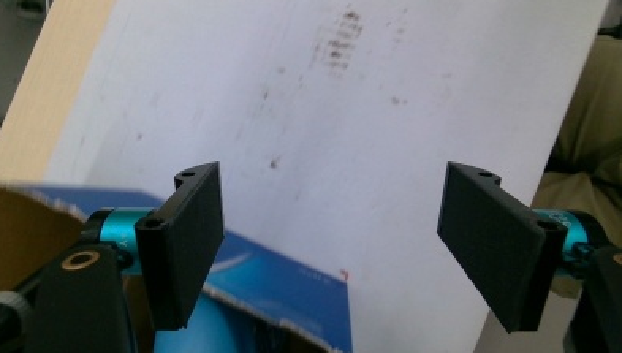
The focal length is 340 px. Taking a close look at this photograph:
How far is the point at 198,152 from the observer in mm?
372

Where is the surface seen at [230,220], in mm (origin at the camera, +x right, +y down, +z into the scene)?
(-87, 48, 366)

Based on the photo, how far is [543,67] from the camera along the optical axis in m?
0.352

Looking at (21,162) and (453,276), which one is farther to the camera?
(21,162)

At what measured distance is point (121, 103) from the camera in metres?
0.382

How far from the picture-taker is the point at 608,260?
65 mm

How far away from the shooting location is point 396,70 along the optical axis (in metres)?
0.363

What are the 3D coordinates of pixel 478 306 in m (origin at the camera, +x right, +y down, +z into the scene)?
(0.167, 0.129, 0.343)

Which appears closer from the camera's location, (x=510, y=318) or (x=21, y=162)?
(x=510, y=318)

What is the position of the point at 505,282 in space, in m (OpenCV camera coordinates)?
(0.045, 0.025, 0.081)

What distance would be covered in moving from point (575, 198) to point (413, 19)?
0.325m

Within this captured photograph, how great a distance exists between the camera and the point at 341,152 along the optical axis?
362 mm

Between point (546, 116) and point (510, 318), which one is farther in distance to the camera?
point (546, 116)

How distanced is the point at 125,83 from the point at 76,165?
0.358ft

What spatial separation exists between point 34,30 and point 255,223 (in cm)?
125.9

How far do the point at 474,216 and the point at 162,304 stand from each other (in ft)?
0.269

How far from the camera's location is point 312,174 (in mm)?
363

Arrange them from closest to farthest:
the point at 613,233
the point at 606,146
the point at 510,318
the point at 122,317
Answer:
the point at 122,317 < the point at 510,318 < the point at 613,233 < the point at 606,146

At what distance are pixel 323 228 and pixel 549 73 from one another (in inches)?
10.94

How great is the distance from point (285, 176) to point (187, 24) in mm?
205

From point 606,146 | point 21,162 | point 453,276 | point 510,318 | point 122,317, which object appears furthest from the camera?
point 606,146

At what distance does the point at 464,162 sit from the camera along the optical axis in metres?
0.352

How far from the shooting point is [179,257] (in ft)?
0.257
